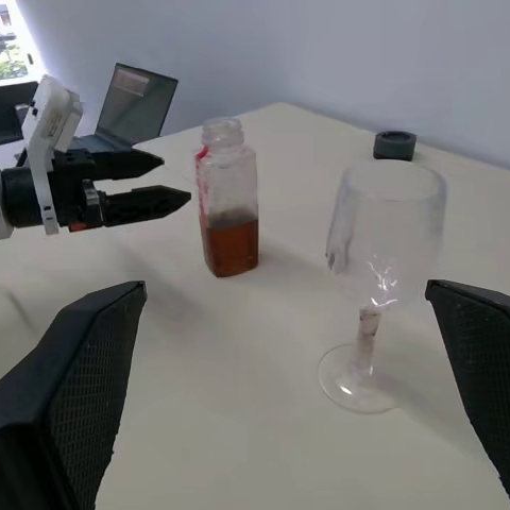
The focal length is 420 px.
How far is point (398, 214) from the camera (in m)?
0.218
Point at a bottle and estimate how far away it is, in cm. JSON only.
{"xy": [224, 162], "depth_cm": 36.1}
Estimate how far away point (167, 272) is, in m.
0.443
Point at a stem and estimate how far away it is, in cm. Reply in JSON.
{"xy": [369, 324], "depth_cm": 28.6}
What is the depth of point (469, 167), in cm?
62.8
